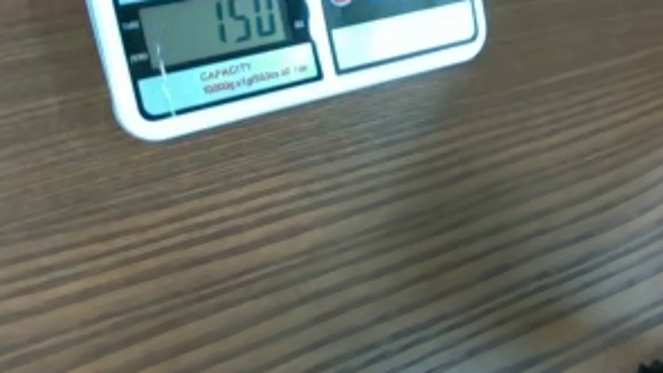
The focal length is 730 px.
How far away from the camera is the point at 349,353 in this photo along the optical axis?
0.282m

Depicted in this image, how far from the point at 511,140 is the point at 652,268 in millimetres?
102

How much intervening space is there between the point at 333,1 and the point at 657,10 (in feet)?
0.617

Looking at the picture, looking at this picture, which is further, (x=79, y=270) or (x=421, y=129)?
(x=421, y=129)

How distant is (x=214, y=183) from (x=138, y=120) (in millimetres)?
39

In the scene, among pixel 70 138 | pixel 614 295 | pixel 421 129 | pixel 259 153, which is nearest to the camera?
pixel 70 138

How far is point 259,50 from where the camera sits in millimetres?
249

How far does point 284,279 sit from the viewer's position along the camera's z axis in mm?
270

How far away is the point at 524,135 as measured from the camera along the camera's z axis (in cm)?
32.0

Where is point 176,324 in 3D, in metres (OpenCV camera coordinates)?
(-0.053, 0.047, 0.253)

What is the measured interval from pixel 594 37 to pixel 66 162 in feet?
0.791

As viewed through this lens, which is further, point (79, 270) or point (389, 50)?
point (389, 50)

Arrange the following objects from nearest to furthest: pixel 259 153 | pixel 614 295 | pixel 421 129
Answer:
pixel 259 153 → pixel 421 129 → pixel 614 295

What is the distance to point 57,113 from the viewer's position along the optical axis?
0.774 feet

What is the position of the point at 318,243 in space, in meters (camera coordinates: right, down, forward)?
(-0.005, 0.021, 0.276)

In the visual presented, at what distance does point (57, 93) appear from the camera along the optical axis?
23.6 cm

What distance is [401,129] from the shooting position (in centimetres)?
29.2

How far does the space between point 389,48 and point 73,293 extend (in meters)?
0.141

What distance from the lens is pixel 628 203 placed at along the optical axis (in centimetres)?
34.6

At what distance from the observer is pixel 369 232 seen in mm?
286

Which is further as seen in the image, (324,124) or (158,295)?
(324,124)

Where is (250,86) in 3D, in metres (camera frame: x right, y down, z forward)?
(-0.028, -0.035, 0.249)

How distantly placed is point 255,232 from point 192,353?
4.7 centimetres
